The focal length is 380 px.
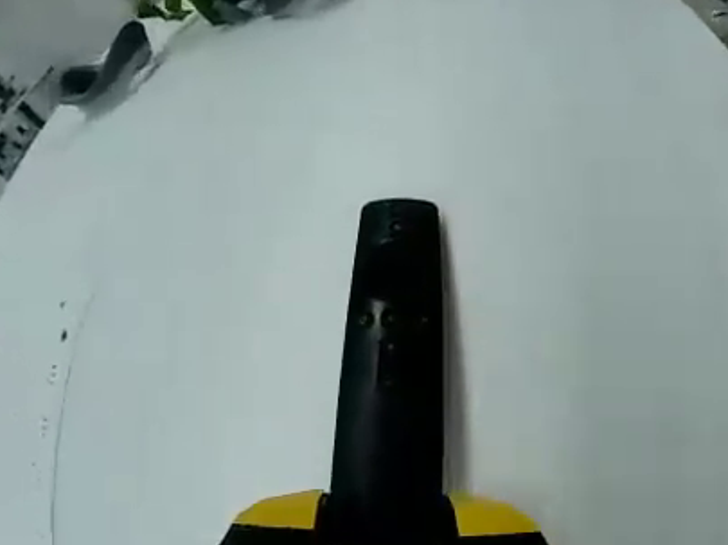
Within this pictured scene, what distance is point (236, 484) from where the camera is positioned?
0.524 feet

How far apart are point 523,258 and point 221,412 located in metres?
0.171

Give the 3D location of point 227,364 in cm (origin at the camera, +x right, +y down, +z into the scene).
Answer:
(-7.3, 4.7, 18.9)

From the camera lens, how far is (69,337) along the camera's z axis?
9.38 inches

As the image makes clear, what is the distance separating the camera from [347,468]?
110 millimetres

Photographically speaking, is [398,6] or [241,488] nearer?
[241,488]

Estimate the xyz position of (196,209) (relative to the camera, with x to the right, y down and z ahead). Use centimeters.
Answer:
(-11.7, -4.5, 24.5)

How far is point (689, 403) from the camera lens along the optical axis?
4.67 inches

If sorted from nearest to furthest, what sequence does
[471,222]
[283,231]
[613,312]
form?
1. [613,312]
2. [471,222]
3. [283,231]

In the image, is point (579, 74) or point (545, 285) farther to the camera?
point (579, 74)

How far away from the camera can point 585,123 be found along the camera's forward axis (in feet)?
0.646

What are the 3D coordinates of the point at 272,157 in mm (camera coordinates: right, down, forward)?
(-63, -78, 245)

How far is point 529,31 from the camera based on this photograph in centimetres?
25.0

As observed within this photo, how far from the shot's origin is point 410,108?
0.233 metres

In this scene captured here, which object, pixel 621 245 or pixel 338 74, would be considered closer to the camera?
pixel 621 245

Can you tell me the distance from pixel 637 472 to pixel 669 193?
15.3 cm

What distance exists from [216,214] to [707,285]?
295mm

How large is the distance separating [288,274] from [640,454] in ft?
0.642

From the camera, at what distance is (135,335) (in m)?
0.216

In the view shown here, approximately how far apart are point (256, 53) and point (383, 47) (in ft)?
0.462

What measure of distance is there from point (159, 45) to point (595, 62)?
583 millimetres

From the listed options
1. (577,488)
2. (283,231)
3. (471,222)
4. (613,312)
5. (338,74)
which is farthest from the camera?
(338,74)

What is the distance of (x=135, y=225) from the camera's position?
0.858 ft
